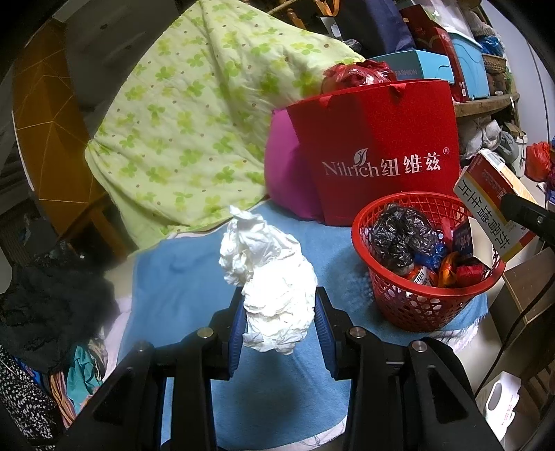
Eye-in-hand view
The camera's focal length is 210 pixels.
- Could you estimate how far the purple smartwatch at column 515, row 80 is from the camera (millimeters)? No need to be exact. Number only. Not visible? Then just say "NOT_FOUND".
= NOT_FOUND
- closest to cam between the spot at pixel column 364, row 172 and the spot at pixel column 180, row 330?
= spot at pixel column 364, row 172
- Point to a blue cloth-covered table, then give the depth in millimeters. Not visible? Then just say "NOT_FOUND".
= column 180, row 278, 680mm
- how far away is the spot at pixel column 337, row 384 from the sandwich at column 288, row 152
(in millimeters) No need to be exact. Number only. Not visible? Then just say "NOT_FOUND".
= NOT_FOUND
- crumpled white tissue wad visible? (yes/no)
= Yes.
- Check whether the distance from the camera to the spot at pixel column 373, row 267 exceeds 500mm. (yes/no)
= No.
